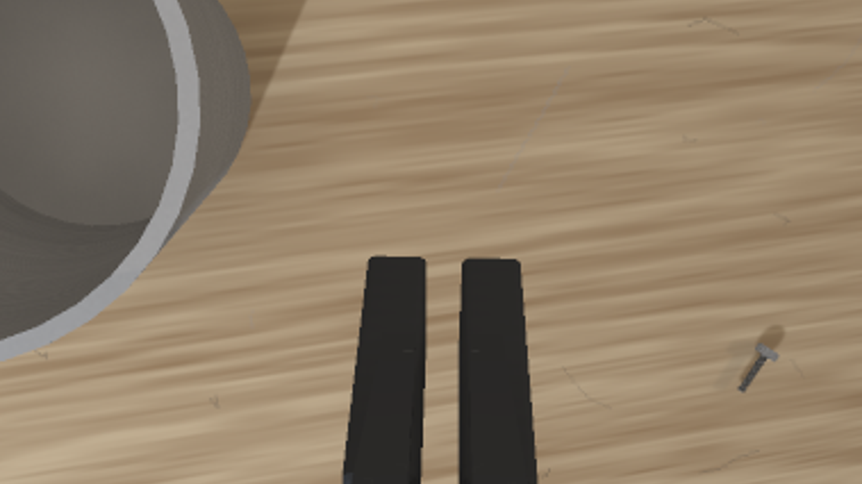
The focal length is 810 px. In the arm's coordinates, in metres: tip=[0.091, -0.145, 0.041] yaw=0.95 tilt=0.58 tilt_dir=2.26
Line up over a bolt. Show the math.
Bolt: at (758, 364)
Where the gripper would land: (377, 196)
Offset right in the picture ~ 0.122 m
Offset up in the picture ~ -0.054 m
Picture right, in the arm's axes = (cos(yaw), sin(yaw)) = (cos(0.95), sin(0.95)) = (0.582, 0.813)
Picture up, in the arm's axes = (-sin(yaw), cos(yaw)) = (-0.813, 0.582)
Move = offset right * picture right + offset up * picture up = 0.122 * (0.582, 0.813) + (-0.054) * (-0.813, 0.582) = (0.115, 0.068) m
Target = tip + move = (0.091, -0.145) + (0.115, 0.068) = (0.206, -0.077) m
Length of the move = sqrt(0.115**2 + 0.068**2) = 0.134 m
Already lined up (within 0.02 m)? 0.134 >= 0.02, so no
